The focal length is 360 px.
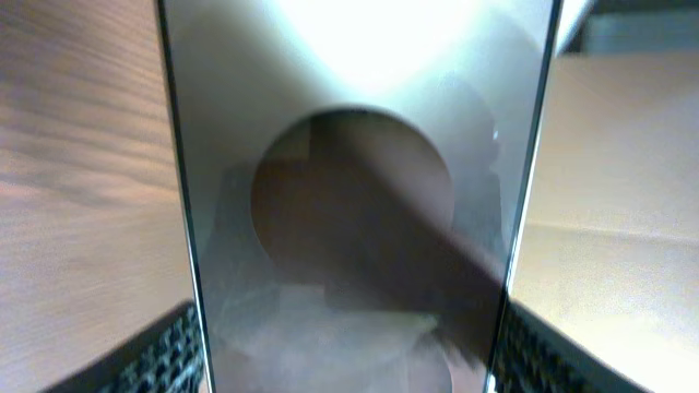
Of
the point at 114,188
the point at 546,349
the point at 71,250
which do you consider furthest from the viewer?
the point at 114,188

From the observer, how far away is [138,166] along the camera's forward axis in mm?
238

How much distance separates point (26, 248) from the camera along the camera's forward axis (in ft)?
0.598

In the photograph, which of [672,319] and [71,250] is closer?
[71,250]

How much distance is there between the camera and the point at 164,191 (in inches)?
10.26

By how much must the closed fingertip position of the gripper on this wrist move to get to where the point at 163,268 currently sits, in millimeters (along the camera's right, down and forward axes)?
(-142, 20, 171)

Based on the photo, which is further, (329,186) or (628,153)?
(628,153)

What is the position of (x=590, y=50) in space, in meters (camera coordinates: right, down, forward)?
(0.545, -0.335, 0.805)

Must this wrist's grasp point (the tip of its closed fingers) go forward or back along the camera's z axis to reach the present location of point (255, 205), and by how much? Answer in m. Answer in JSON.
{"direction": "back", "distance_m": 0.017}

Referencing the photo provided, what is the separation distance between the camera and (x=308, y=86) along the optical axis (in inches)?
2.80

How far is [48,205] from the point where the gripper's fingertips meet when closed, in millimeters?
191

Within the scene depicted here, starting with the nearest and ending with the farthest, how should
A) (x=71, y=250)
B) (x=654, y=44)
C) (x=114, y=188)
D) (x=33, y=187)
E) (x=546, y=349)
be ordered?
(x=546, y=349)
(x=33, y=187)
(x=71, y=250)
(x=114, y=188)
(x=654, y=44)

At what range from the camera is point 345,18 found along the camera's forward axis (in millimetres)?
67

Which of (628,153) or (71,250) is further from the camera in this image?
(628,153)

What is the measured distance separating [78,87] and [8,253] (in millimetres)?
94

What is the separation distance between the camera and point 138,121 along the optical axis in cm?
23.5

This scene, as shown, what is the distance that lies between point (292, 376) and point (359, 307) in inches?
1.04

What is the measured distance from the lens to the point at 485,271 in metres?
0.082

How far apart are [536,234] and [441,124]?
898mm

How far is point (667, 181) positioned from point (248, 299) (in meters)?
0.978

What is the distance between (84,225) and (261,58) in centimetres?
20.4

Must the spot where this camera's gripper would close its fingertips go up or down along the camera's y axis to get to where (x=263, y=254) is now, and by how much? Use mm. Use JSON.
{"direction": "up", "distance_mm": 20}

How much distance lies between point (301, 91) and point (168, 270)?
0.251 m

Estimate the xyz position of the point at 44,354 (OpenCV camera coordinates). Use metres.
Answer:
(-0.171, 0.087, 0.195)

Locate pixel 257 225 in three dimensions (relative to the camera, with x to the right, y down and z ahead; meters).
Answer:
(-0.021, 0.006, 0.079)

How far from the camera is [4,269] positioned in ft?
0.573

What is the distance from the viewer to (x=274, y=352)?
88mm
